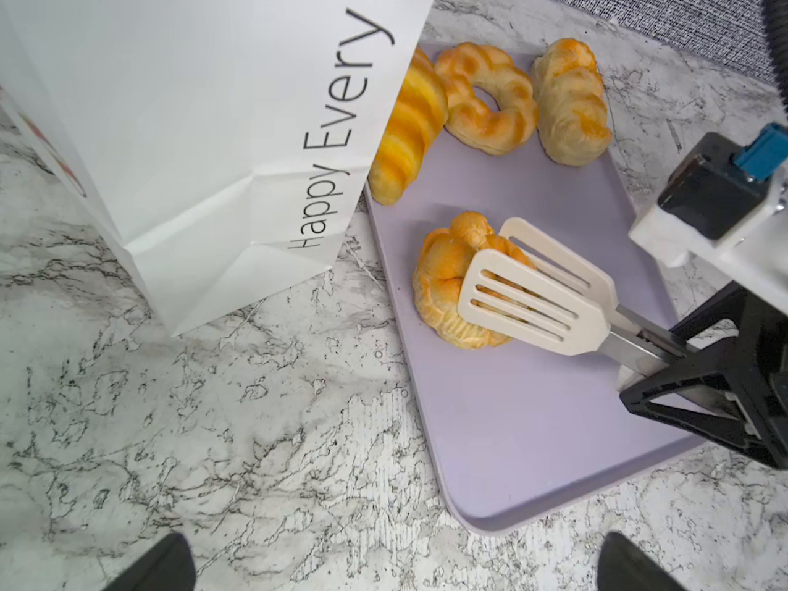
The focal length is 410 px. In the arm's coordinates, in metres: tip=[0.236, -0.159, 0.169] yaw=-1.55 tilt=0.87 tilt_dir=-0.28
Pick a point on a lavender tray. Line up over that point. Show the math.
Lavender tray: at (519, 447)
Spot straight below the gripper: (292, 512)
Gap right in the image: about 0.156 m
Gap up in the image: about 0.037 m
Image right, in the arm's axes = (cos(yaw), sin(yaw)) = (cos(-1.55), sin(-1.55)) = (0.021, -1.000)
Image up, in the arm's axes = (-sin(yaw), cos(yaw)) = (1.000, 0.021)
Move = gap right * image right + gap up * image up = 0.156 * (0.021, -1.000) + 0.037 * (1.000, 0.021) = (0.040, -0.155) m
Target = tip + move = (0.236, -0.159) + (0.040, -0.155) = (0.276, -0.314) m
Length of the move = sqrt(0.040^2 + (-0.155)^2) = 0.160 m
Already lined up (within 0.02 m)? 0.160 >= 0.02, so no
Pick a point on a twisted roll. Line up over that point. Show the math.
Twisted roll: at (442, 268)
Spot straight below the gripper: (292, 512)
Gap right in the image: about 0.083 m
Gap up in the image: about 0.141 m
Image right, in the arm's axes = (cos(yaw), sin(yaw)) = (cos(-1.55), sin(-1.55)) = (0.021, -1.000)
Image up, in the arm's axes = (-sin(yaw), cos(yaw)) = (1.000, 0.021)
Move = gap right * image right + gap up * image up = 0.083 * (0.021, -1.000) + 0.141 * (1.000, 0.021) = (0.143, -0.080) m
Target = tip + move = (0.236, -0.159) + (0.143, -0.080) = (0.379, -0.239) m
Length of the move = sqrt(0.143^2 + (-0.080)^2) = 0.164 m
Already lined up (within 0.02 m)? 0.164 >= 0.02, so no
